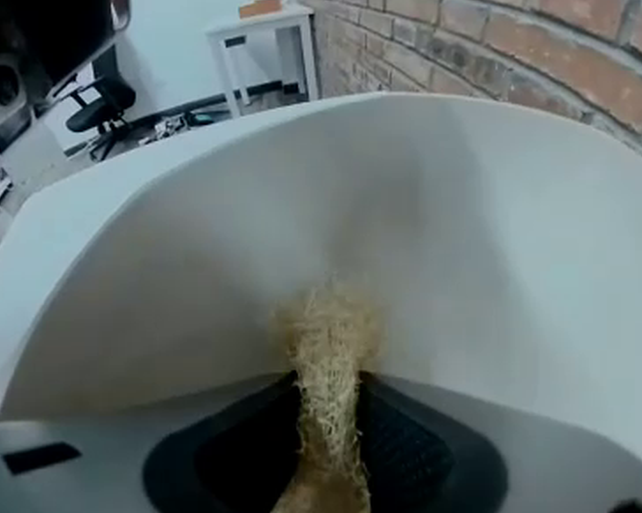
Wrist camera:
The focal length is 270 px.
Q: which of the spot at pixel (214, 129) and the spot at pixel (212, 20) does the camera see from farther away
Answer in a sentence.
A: Looking at the spot at pixel (214, 129) and the spot at pixel (212, 20), the one further back is the spot at pixel (212, 20).
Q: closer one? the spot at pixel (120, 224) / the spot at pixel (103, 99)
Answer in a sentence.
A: Between the spot at pixel (120, 224) and the spot at pixel (103, 99), the one closer to the camera is the spot at pixel (120, 224).
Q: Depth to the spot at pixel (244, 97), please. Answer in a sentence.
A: The distance between the lens and the spot at pixel (244, 97) is 6.8 feet.
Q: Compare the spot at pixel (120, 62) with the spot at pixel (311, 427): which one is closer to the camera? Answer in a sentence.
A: Of the spot at pixel (120, 62) and the spot at pixel (311, 427), nearest the camera position is the spot at pixel (311, 427).
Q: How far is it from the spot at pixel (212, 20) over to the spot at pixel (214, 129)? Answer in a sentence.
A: distance from the spot at pixel (212, 20) to the spot at pixel (214, 129) is roughly 7.6 feet
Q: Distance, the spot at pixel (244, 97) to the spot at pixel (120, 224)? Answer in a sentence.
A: Going straight from the spot at pixel (244, 97) to the spot at pixel (120, 224) covers 8.2 feet.
